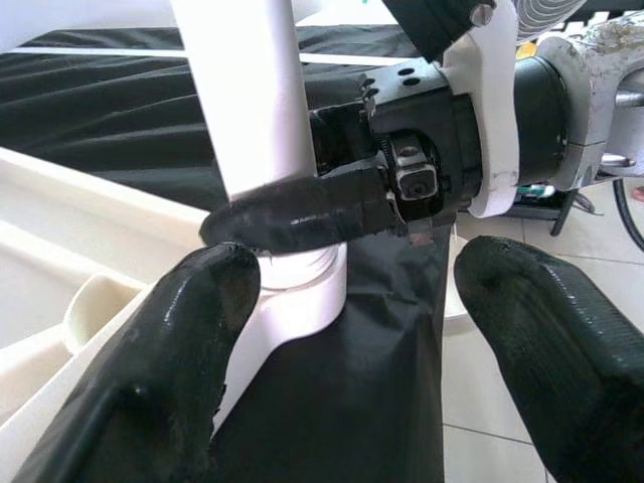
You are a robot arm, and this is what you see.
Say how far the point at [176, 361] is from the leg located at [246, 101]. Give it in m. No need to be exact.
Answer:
0.10m
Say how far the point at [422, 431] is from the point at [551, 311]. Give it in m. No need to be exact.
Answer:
0.15m
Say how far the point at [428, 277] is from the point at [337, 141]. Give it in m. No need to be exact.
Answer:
0.12m
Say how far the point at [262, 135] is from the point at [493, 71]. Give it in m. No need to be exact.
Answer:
0.08m
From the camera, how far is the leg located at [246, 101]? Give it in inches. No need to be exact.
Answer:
6in
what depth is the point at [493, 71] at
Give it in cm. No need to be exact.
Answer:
12cm
